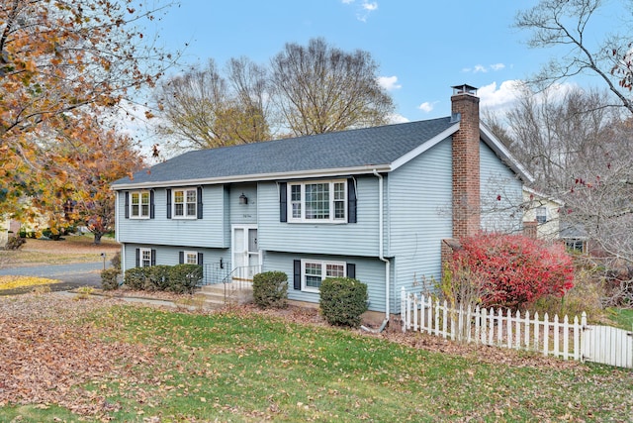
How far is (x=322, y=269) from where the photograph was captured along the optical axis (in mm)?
15312

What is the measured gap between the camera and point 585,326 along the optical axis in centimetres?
1011

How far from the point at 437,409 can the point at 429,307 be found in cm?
550

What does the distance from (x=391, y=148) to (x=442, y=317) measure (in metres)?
5.21

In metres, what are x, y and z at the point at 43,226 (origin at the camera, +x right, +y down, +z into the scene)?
(-4.81, 0.26, 8.35)

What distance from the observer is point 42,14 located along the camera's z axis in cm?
750

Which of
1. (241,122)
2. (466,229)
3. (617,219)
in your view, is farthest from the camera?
(241,122)

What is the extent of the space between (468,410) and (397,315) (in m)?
6.81

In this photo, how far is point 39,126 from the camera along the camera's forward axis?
24.7ft

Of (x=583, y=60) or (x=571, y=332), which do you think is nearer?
(x=583, y=60)

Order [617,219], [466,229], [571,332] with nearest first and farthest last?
[617,219], [571,332], [466,229]

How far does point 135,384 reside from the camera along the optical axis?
718 cm

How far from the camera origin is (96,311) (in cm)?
1381

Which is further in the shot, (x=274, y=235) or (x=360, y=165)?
(x=274, y=235)

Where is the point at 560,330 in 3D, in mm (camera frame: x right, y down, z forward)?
(6864, 3342, 13383)

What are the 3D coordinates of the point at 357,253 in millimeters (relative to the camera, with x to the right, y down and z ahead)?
(1207, 1221, 13977)

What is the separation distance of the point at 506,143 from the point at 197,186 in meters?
29.3

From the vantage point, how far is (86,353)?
8.76 m

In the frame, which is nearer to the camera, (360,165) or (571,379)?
(571,379)

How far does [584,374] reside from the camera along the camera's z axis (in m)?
9.14

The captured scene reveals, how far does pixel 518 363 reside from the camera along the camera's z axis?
9922 millimetres

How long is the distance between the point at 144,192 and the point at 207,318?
9.72 meters

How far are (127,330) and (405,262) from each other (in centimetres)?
778
